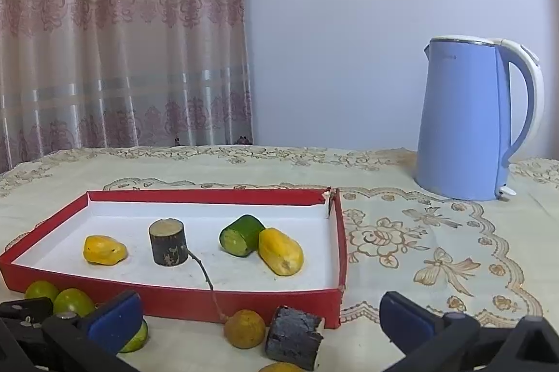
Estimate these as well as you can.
If the arm must approach the blue kettle from the side without crossing over the small yellow fruit seen at [281, 251] in the image, should it come from the left or right?
a: left
b: right
b: right

Is this statement true or false: the blue kettle is larger than the small yellow fruit seen at [281, 251] in real life?
a: true
b: false
a: true

If a sorter got both items wrong, which would it have put in the 'small' bin: the blue kettle or the small yellow fruit seen at [281, 251]?
a: the small yellow fruit
b: the blue kettle
b: the blue kettle

In a mirror-image copy of the picture, is the blue kettle farther left than the small yellow fruit seen at [281, 251]?
a: yes
b: no
a: yes

